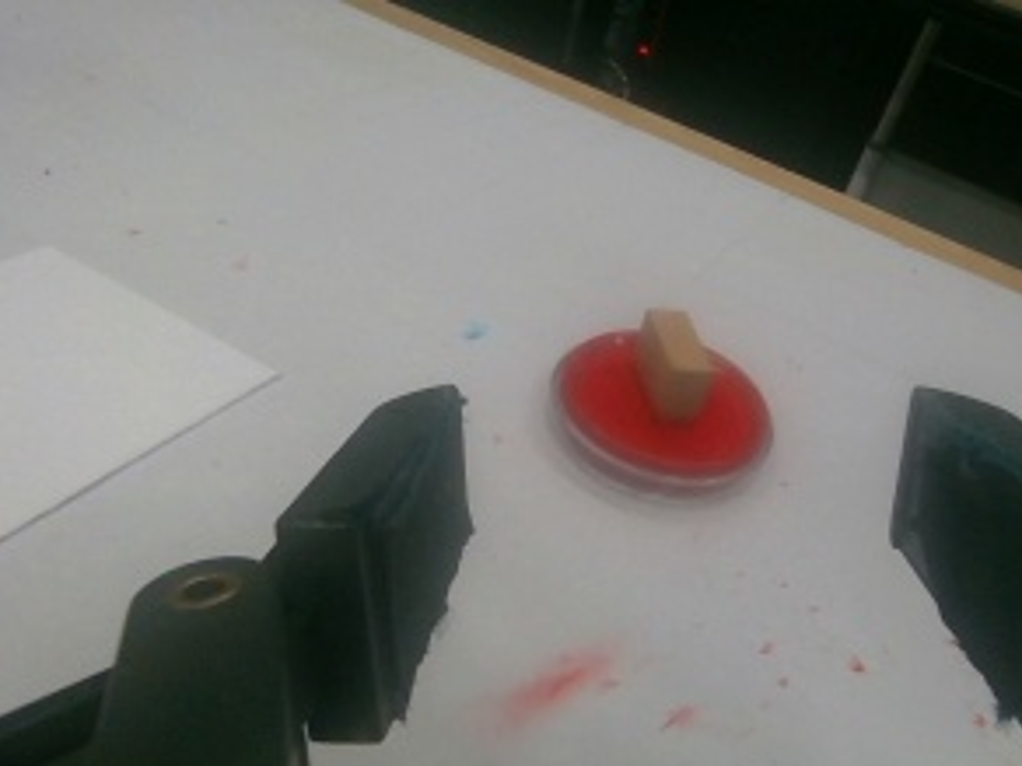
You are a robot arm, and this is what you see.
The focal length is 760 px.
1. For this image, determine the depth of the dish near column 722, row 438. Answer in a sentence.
The dish near column 722, row 438 sits about 25.7 cm away.
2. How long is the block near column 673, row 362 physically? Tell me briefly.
close to 4.0 cm
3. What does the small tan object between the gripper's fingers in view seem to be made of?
Wood
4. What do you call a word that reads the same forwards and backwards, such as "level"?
A palindrome
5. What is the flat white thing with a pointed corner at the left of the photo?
It looks like a sheet of white paper or thin card.
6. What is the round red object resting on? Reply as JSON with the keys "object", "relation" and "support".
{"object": "round red object", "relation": "on", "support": "white tabletop"}
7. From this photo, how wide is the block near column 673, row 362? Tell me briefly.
About 2.4 cm across.
